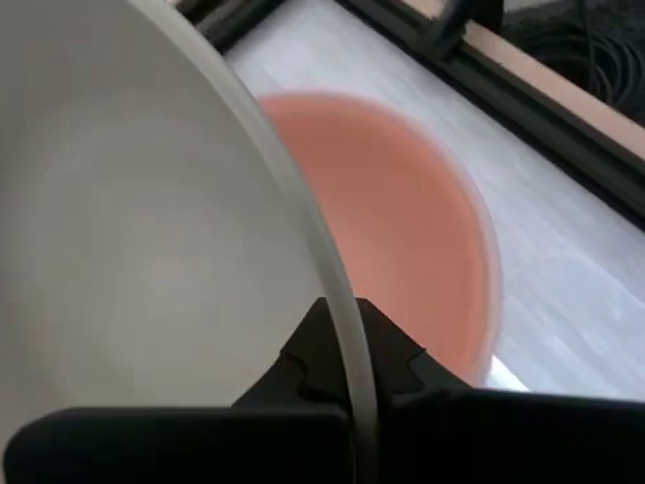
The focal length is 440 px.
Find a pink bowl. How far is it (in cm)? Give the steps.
Position in the image: (426, 230)
Edges: (341, 95), (482, 374)
Apparent size = sqrt((482 - 341)^2 + (374 - 95)^2) = 313 px
Physical size ≈ 15.6 cm
Distance = focal length * physical size / apparent size = 440 * 15.6 / 313 = 21.9 cm
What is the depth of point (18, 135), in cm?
13.5
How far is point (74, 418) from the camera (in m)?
0.035
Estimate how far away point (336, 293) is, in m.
0.067
